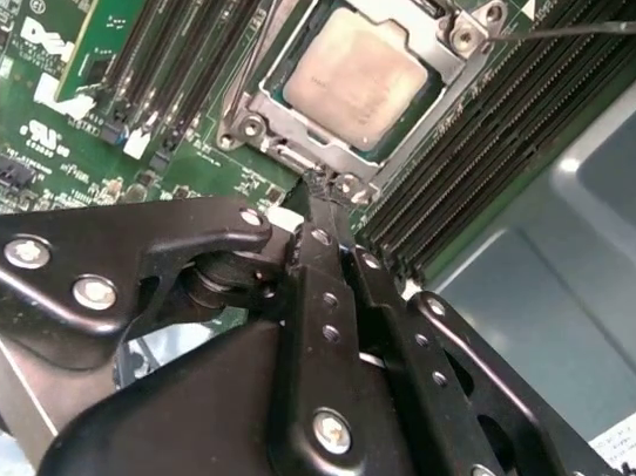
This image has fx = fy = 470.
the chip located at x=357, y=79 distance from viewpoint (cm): 17.0
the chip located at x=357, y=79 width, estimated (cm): 4.3
